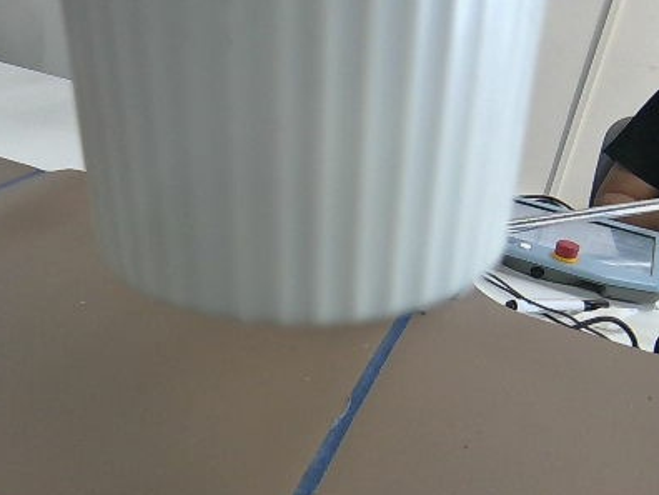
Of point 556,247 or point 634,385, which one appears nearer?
point 634,385

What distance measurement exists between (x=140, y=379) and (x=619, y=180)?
121.3cm

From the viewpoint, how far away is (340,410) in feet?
1.58

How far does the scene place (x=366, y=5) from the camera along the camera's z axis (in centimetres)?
19.4

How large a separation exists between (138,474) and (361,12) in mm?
288

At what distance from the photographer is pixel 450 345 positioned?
0.59 m

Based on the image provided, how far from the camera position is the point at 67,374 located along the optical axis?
0.46 metres

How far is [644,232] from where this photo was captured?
115.7 centimetres

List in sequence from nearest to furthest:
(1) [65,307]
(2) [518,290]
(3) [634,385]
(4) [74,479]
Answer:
(4) [74,479], (1) [65,307], (3) [634,385], (2) [518,290]

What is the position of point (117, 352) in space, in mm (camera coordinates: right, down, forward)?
(-140, 69, 497)

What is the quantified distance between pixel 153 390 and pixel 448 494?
18.6 centimetres

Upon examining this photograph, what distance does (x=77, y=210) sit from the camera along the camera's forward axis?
698 millimetres

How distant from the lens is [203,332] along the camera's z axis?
21.23 inches

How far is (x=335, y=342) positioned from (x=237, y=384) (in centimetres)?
9.8

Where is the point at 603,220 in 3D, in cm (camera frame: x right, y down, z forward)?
(40.0, -3.8, 116.5)

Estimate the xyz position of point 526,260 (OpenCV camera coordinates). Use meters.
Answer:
(0.249, 0.018, 0.998)

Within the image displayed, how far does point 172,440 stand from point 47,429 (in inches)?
2.74

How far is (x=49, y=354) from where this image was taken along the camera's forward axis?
1.575ft

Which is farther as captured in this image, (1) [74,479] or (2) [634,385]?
(2) [634,385]

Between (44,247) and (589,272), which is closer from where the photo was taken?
(44,247)

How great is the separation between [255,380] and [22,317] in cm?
16.8

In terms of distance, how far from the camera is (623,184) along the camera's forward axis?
4.825 feet

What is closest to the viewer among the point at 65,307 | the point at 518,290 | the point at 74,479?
the point at 74,479
